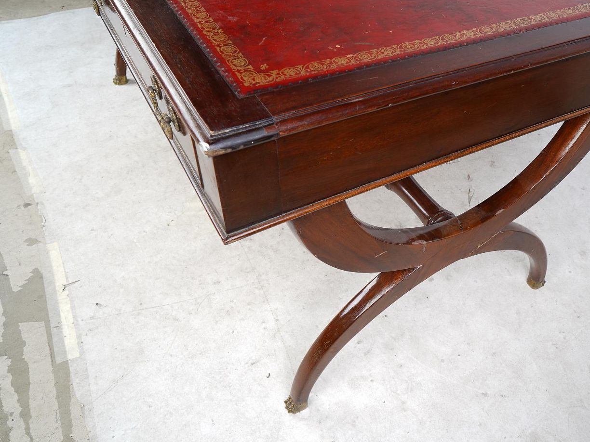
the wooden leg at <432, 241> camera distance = 41.4 inches
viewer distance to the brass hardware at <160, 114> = 33.3 inches
